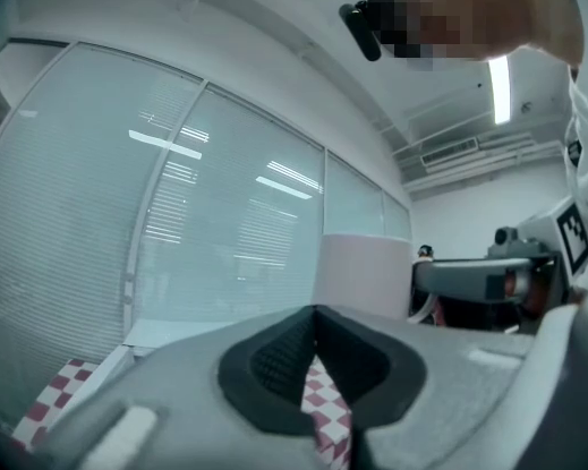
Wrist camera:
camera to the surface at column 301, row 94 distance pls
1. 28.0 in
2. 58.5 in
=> 2.
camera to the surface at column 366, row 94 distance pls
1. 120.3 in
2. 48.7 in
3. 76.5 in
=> 3.
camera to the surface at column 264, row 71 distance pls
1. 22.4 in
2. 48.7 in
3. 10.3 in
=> 2.
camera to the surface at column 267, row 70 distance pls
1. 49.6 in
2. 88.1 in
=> 1.
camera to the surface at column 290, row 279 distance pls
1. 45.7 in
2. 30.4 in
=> 1.
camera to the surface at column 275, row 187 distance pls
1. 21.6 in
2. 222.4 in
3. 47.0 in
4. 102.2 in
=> 3.
